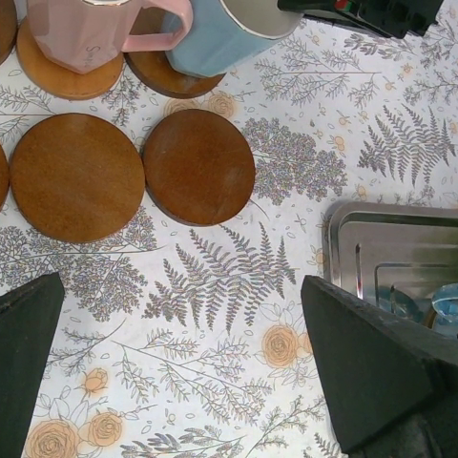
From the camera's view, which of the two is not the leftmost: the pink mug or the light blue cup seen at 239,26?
the light blue cup

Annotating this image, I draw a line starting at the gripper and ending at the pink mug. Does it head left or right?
left

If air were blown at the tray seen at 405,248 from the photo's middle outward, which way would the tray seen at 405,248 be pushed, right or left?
right

